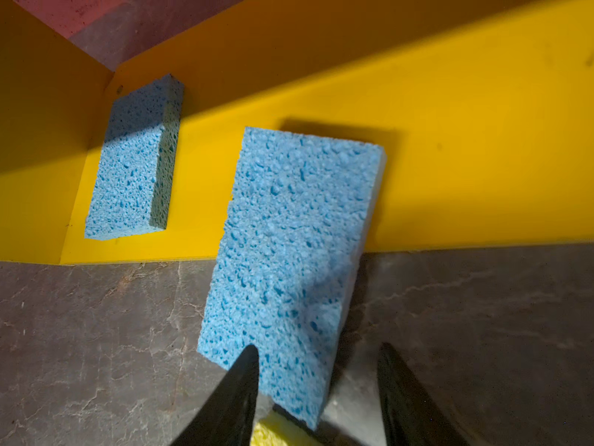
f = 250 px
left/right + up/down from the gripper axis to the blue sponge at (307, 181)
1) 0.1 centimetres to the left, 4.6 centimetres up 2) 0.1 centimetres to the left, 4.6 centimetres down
1
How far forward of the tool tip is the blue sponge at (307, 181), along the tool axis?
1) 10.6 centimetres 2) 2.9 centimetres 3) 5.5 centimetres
3
